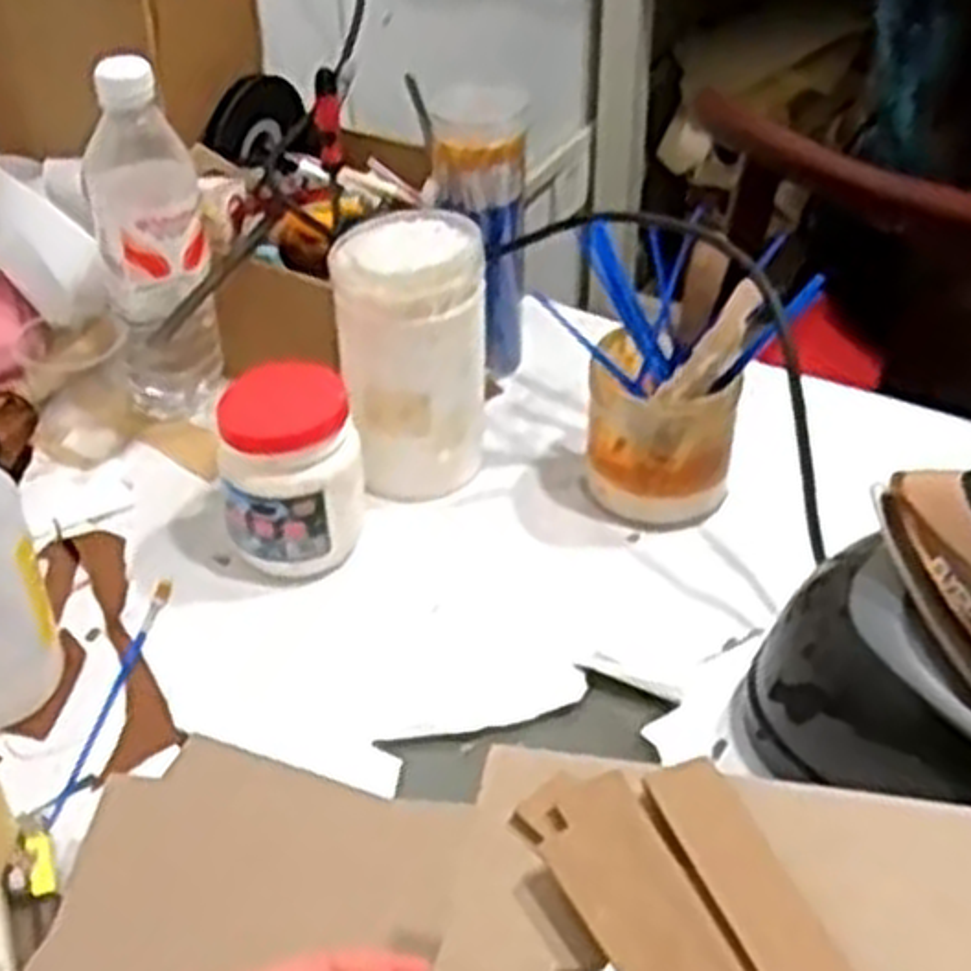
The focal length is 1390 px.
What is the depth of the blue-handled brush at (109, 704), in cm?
72.1
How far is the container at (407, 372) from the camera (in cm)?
80.6
